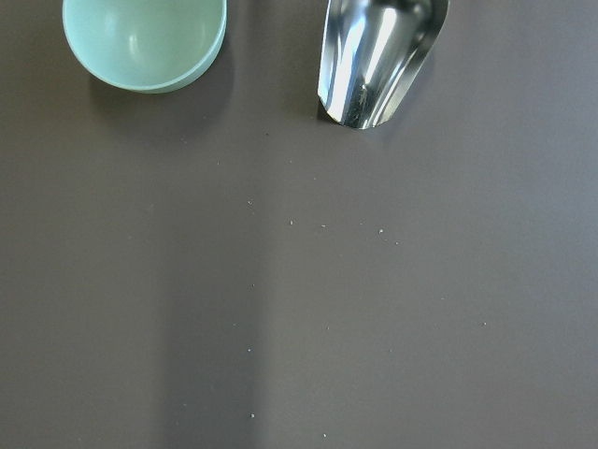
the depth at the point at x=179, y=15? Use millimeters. It's roughly 405mm from the lens.
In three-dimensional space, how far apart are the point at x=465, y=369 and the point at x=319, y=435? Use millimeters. Just about 145mm.
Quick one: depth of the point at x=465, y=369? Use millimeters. The camera is 387mm from the point at x=465, y=369.
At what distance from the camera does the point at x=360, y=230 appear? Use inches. 15.5in.
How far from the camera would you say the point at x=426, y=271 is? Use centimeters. It's roughly 39.0cm from the lens.
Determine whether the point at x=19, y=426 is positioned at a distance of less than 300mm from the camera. nope
